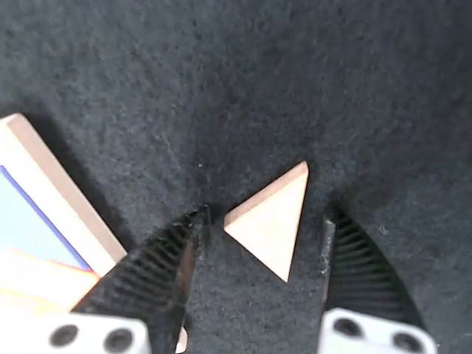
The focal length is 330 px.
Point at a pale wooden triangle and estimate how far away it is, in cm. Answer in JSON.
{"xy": [262, 224], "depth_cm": 11.4}
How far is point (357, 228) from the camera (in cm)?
10.7
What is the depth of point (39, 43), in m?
0.09
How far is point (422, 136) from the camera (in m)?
0.10
